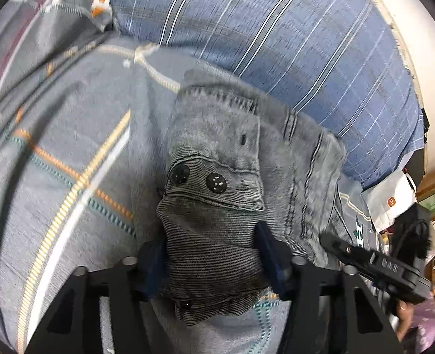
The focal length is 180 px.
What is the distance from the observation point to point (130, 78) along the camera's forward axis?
0.188 metres

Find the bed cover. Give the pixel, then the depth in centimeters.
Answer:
(76, 162), 12.3 centimeters

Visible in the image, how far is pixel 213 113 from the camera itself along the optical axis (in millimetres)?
154

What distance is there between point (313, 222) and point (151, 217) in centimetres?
15.8

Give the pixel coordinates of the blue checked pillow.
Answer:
[297,45]

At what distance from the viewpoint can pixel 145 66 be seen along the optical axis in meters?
0.208

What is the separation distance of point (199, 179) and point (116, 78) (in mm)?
178

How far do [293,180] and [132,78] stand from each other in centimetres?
22.3

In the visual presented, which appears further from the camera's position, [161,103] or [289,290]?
[161,103]

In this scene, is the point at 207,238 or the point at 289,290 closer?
the point at 289,290

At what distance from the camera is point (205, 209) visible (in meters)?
0.114

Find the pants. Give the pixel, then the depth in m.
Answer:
(238, 191), 0.126 m

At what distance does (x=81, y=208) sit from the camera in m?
0.113

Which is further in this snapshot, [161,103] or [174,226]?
[161,103]

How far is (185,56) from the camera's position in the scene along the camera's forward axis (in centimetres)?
27.5

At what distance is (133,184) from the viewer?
143 millimetres

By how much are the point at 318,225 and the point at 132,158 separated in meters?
0.204

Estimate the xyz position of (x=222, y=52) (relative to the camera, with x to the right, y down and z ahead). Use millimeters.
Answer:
(11, -224, 271)

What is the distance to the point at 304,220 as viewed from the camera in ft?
0.518

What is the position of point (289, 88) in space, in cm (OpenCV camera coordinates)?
(14.9, -18.0, 32.0)
